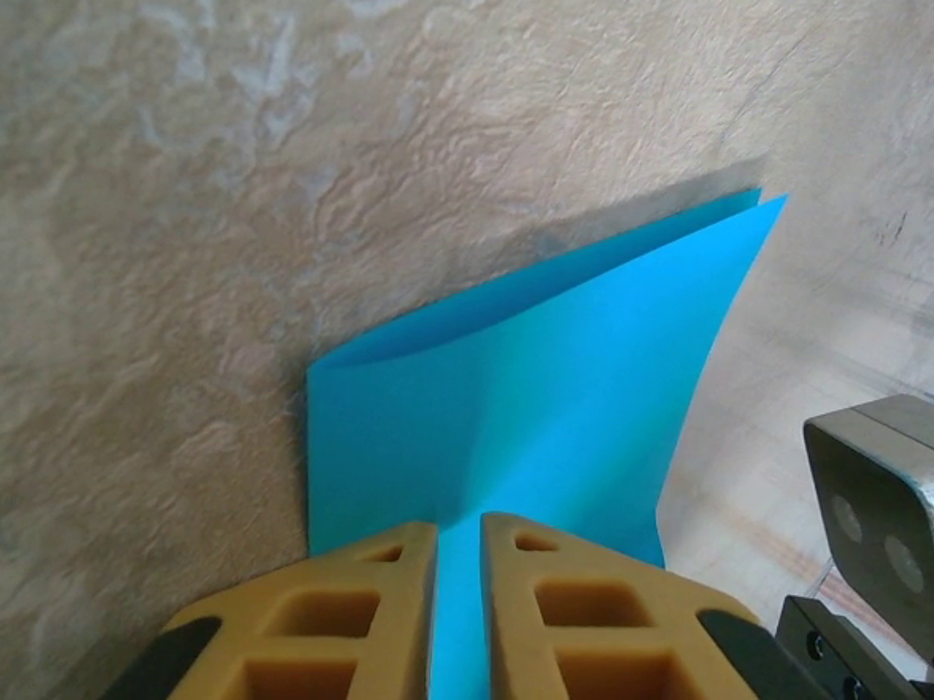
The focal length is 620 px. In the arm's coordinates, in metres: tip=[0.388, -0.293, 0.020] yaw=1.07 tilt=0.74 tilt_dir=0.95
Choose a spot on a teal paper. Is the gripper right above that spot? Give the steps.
Teal paper: pixel (532, 394)
Going straight down, the gripper lands at: (446, 536)
Error right in the picture ≈ 0.016 m
Error up in the picture ≈ 0.021 m
Picture right, in the arm's axes = (cos(yaw), sin(yaw)) = (cos(1.07), sin(1.07)) = (0.480, 0.877)
Picture up, in the arm's axes = (-sin(yaw), cos(yaw)) = (-0.877, 0.480)
Move = error right * picture right + error up * picture up = 0.016 * (0.480, 0.877) + 0.021 * (-0.877, 0.480) = (-0.011, 0.024) m
New position = tip + move = (0.388, -0.293) + (-0.011, 0.024) = (0.377, -0.269) m
Length of the move = sqrt((-0.011)^2 + 0.024^2) = 0.026 m
Lined up (within 0.02 m)? 0.026 >= 0.02, so no
